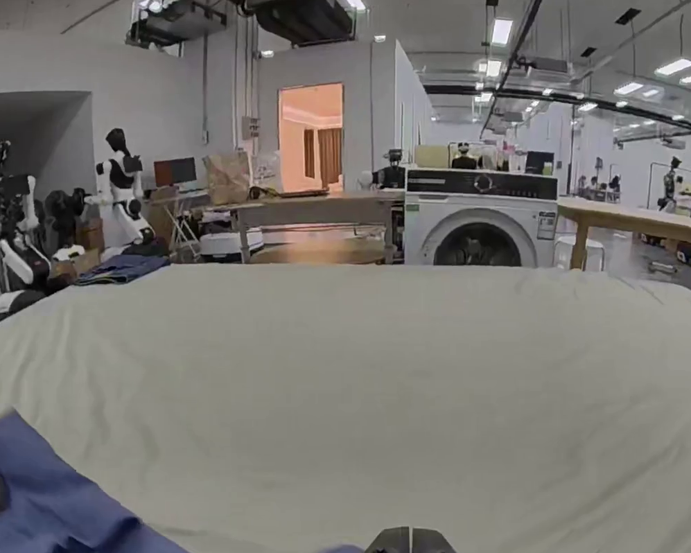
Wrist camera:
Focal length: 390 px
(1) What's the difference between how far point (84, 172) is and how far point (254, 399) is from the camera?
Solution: 4.01 m
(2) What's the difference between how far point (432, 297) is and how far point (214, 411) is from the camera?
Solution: 0.37 m
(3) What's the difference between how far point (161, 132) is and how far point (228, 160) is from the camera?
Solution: 3.67 m
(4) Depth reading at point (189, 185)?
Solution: 5.68 m
